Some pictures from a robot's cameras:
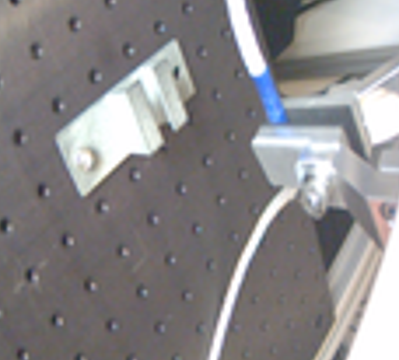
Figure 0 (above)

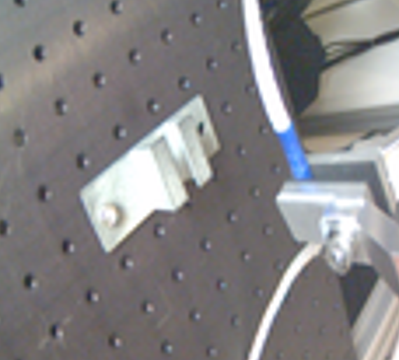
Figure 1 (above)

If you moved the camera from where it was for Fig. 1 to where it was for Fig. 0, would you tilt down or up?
down

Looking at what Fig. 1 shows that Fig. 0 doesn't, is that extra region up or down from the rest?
up

